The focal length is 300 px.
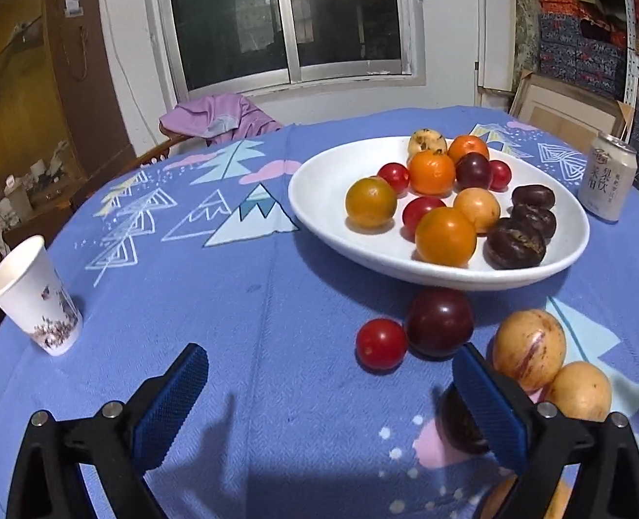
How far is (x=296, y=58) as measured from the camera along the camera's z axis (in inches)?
44.42

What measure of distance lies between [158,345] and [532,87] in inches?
64.37

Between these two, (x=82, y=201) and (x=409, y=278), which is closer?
(x=409, y=278)

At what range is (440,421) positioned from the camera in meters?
0.123

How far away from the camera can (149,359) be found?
0.561 ft

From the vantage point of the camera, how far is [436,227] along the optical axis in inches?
6.28

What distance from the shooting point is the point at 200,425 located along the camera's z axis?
5.33 inches

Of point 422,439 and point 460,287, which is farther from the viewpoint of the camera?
point 460,287

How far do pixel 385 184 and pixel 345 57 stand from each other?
4.301 ft

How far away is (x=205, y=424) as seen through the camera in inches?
5.34

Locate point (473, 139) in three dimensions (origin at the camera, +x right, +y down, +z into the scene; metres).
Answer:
(0.163, -0.129, 0.271)

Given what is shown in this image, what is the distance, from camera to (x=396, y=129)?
17.16 inches

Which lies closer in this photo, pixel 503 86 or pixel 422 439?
pixel 422 439

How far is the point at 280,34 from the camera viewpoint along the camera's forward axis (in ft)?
3.496

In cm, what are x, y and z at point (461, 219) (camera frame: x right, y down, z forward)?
(8.1, -2.3, 15.8)

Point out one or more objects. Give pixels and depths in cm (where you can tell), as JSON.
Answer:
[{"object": "dark plum", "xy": [439, 322], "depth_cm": 14.1}, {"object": "white plate", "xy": [325, 186], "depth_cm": 27.0}, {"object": "paper cup", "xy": [32, 303]}, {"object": "blue tablecloth", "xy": [237, 284], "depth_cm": 21.7}, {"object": "small red tomato", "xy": [381, 343], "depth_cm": 14.0}]

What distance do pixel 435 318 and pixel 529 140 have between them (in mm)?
442

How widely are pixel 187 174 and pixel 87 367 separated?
0.312 meters
